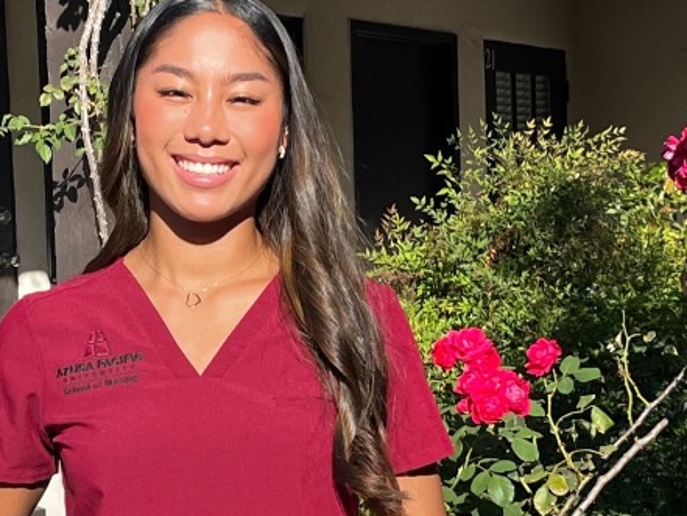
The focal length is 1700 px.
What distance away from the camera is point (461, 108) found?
1100 centimetres

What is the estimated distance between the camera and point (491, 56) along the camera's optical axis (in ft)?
37.7

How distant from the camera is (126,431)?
186 cm

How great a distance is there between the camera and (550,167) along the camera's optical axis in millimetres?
7821

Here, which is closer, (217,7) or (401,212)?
(217,7)

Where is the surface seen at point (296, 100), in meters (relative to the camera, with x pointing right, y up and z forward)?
(-0.06, 0.19, 2.07)

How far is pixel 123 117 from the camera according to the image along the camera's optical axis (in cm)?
210

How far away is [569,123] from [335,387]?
34.9 ft

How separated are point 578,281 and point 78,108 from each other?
2863 mm

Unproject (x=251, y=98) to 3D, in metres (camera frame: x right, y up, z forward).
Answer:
(-0.11, 0.19, 2.01)

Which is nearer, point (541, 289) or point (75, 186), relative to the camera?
point (75, 186)

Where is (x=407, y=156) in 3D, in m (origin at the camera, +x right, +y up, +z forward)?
(0.40, 0.64, 10.86)

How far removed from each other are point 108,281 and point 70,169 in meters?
3.45

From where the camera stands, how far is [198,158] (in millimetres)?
1991

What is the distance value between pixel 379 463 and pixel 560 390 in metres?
2.40

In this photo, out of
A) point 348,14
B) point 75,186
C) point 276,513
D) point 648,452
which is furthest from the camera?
point 348,14

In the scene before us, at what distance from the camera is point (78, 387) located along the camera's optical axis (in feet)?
6.29

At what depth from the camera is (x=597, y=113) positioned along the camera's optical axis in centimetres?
1250

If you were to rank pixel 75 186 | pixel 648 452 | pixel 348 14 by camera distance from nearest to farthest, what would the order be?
1. pixel 75 186
2. pixel 648 452
3. pixel 348 14

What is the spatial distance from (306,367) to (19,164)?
6.12m

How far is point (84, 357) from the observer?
1.93m

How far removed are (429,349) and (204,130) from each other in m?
4.60

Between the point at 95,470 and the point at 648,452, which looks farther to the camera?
the point at 648,452
